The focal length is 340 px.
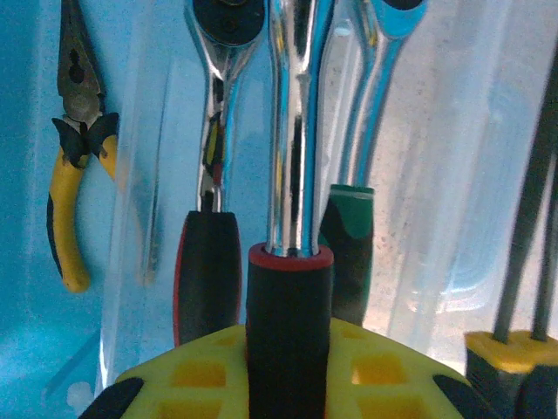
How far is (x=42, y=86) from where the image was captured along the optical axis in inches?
7.16

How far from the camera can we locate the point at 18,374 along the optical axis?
0.169 m

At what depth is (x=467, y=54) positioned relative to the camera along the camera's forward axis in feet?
0.646

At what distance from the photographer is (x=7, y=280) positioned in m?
0.183

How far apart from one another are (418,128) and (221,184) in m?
0.139

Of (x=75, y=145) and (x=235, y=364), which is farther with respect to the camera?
(x=75, y=145)

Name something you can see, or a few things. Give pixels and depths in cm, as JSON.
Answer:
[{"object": "ratchet wrench", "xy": [289, 289], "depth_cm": 7.1}]

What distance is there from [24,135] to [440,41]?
0.237 metres

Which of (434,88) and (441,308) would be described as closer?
(434,88)

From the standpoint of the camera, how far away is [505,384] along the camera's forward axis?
91 millimetres

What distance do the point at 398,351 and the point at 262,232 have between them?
136 mm

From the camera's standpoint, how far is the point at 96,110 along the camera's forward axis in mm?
178

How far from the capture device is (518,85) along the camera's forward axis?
0.201 meters

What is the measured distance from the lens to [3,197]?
0.172m

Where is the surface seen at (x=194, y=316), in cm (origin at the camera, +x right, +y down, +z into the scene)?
(-2.9, 3.5, 11.6)

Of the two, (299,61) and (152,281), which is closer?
(299,61)

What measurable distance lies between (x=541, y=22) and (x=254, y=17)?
191mm

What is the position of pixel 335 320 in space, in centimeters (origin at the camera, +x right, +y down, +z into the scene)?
(1.4, 2.8, 8.9)
